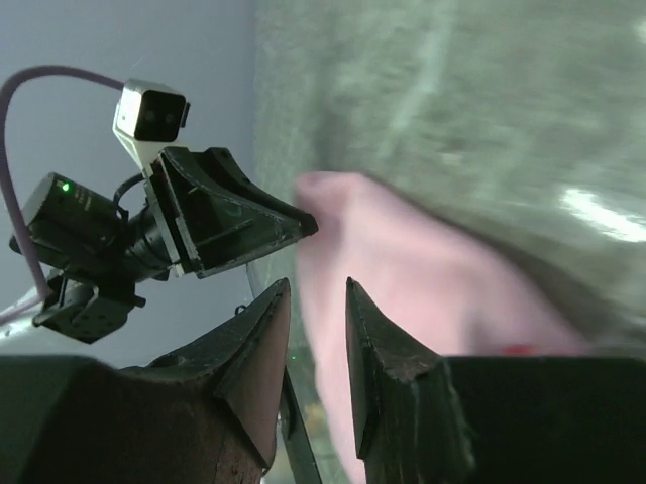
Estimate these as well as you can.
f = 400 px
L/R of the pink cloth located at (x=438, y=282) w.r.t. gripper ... right
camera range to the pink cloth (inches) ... 7.0
